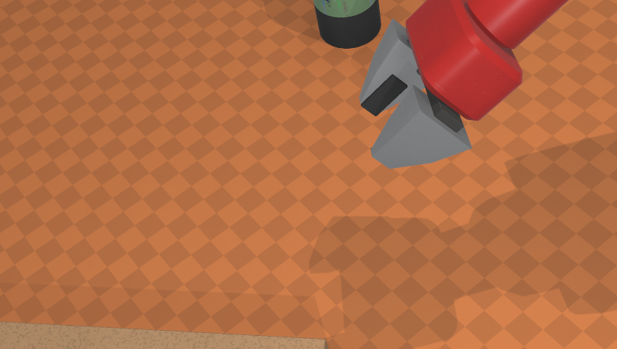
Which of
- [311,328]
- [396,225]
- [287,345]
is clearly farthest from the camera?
[396,225]

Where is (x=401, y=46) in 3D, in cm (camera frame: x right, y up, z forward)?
(5.6, 7.8, 53.4)

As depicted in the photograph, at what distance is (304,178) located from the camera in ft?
2.45

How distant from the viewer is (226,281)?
69.6cm

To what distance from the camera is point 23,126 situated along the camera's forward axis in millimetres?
833

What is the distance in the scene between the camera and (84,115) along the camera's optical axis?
0.83m

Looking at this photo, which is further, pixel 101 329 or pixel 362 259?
pixel 362 259

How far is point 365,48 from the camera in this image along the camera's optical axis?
827 mm

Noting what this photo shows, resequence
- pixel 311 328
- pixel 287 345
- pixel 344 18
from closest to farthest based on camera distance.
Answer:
pixel 287 345 < pixel 311 328 < pixel 344 18

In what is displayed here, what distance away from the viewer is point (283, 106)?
0.80m

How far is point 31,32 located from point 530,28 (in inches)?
23.54

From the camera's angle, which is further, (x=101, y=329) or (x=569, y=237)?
(x=569, y=237)

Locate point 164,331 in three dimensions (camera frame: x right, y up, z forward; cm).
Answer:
(-9.2, -10.1, 56.3)

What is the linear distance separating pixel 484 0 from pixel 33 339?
1.165 ft

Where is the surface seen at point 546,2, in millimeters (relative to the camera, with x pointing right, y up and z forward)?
(128, 92, 472)

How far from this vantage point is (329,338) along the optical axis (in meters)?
0.65

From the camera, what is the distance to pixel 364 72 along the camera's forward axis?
809 mm

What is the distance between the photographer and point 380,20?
2.778ft

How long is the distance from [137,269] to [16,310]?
4.00 inches

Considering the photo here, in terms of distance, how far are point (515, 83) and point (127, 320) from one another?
0.37 meters

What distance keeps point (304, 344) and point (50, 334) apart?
16.9 centimetres

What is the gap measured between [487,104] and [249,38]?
0.41 metres
